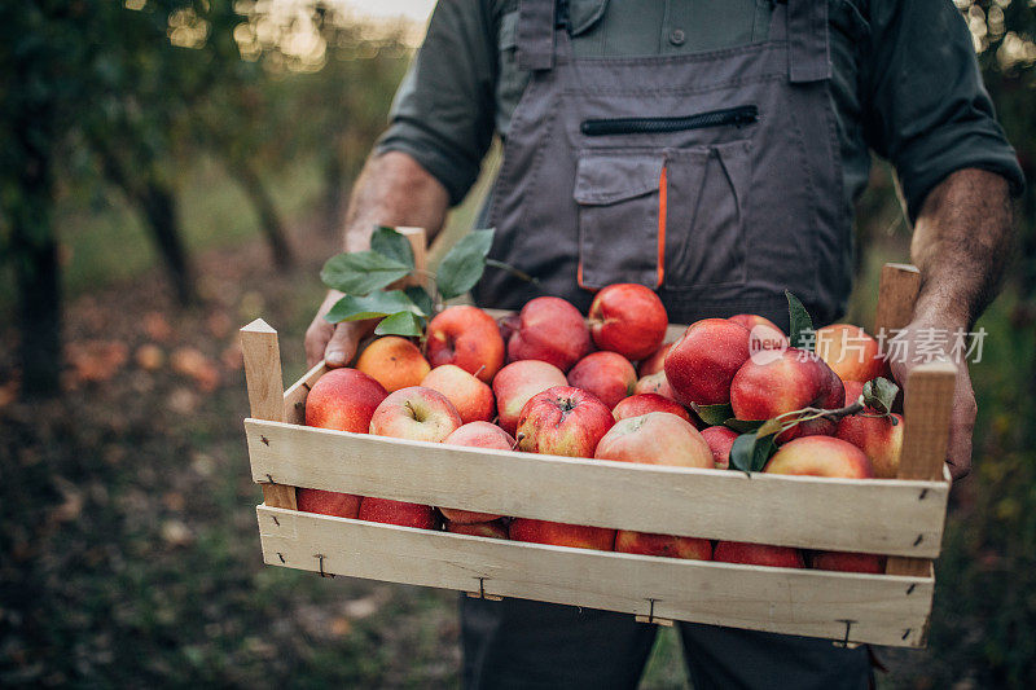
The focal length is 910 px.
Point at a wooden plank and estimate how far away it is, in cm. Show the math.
Location: (613, 492)
Endpoints: (250, 451), (939, 523)
Size in the image = √((939 − 250)² + (523 − 451)²) = 693 px
Physical size ≈ 47.2 cm
Distance from the camera = focal length × physical size / size in the image = 910 × 47.2 / 693 = 62.0 cm
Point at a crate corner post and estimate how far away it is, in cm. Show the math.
Location: (266, 392)
Endpoints: (257, 319), (281, 506)
Size in the image = √((281 − 257)² + (506 − 319)²) = 189 px
Physical size ≈ 14.2 cm
Distance from the camera = focal length × physical size / size in the image = 910 × 14.2 / 189 = 68.4 cm
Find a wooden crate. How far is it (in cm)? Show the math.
Location: (615, 504)
Endpoints: (253, 478), (942, 535)
Size in the image = √((942 − 253)² + (535 − 478)²) = 691 px
Physical size ≈ 48.0 cm
Distance from the camera = focal length × physical size / size in the image = 910 × 48.0 / 691 = 63.2 cm
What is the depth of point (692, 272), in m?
0.873
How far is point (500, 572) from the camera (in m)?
0.665
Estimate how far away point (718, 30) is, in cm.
84.9
